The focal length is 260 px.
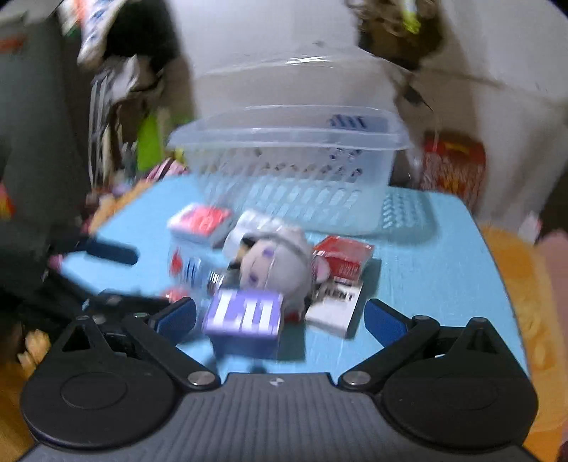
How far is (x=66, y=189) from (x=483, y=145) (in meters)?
2.924

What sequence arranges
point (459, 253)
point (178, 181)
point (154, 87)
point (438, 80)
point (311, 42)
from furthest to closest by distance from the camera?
point (154, 87)
point (311, 42)
point (438, 80)
point (178, 181)
point (459, 253)

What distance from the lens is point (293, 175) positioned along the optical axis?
0.277 metres

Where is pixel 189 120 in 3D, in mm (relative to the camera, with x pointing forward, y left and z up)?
(1169, 453, 580)

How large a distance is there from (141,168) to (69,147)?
1.510 metres

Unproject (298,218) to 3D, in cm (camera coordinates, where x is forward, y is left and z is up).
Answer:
(31.5, -2.0, 2.2)

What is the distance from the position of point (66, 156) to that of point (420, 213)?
8.680 ft

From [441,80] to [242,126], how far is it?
80.1 cm

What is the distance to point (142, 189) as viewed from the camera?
957 millimetres

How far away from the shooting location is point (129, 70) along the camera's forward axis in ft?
3.486

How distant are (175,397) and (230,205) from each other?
30.0 cm

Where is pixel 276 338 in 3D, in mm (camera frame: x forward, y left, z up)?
(169, 3, -68)

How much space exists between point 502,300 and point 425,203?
0.655 ft

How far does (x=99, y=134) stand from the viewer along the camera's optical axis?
49.69 inches

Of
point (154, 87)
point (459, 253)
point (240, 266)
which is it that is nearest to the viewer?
point (240, 266)

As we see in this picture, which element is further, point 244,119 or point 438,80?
point 438,80

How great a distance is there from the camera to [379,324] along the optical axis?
10.8 centimetres

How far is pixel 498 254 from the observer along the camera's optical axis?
21.32 inches

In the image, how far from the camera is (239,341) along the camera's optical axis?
176mm

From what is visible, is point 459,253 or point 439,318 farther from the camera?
point 459,253

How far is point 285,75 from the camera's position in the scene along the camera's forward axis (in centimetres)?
91.3

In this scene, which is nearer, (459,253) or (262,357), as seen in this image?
(262,357)

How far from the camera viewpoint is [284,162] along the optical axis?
26.7 cm
